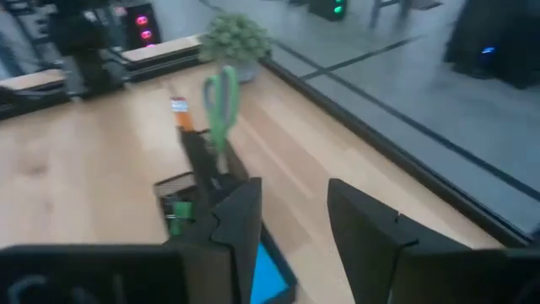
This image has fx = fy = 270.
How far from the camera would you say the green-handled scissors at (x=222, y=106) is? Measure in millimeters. The depth is 338 mm.
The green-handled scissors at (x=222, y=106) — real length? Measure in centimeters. It comes to about 10.2 cm.
